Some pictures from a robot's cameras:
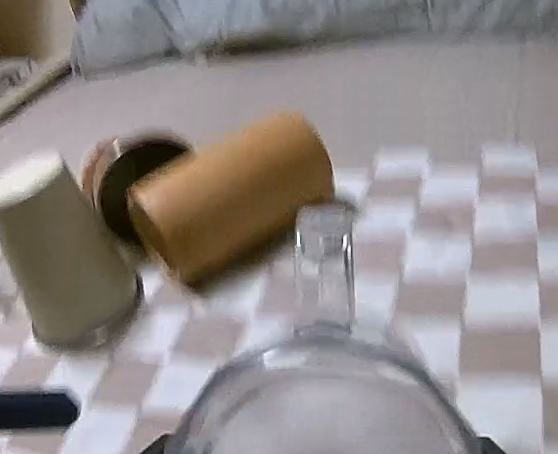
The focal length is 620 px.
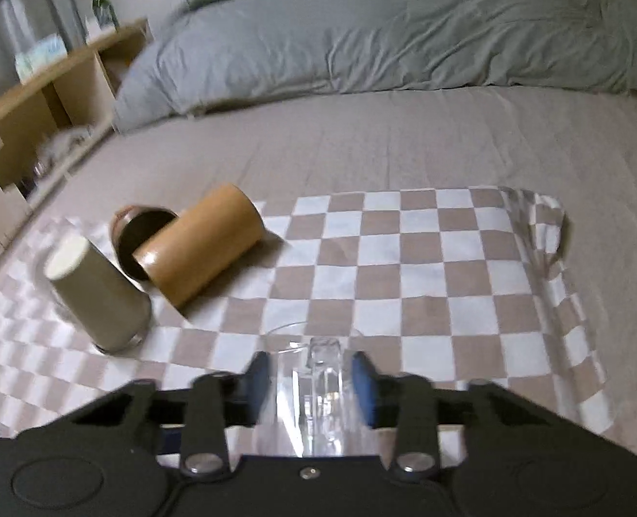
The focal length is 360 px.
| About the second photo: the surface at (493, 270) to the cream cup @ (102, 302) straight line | 14 in |
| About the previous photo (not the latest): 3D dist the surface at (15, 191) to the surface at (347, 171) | 9 in |
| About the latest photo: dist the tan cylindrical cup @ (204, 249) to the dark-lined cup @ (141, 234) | 3 in |
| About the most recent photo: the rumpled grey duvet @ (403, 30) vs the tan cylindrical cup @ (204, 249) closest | The tan cylindrical cup |
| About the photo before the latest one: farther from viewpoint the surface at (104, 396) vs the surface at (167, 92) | The surface at (167, 92) |
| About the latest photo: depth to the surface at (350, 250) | 13 in |
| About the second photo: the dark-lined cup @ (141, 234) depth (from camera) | 13 in |
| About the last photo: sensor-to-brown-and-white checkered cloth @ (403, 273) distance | 12 in |
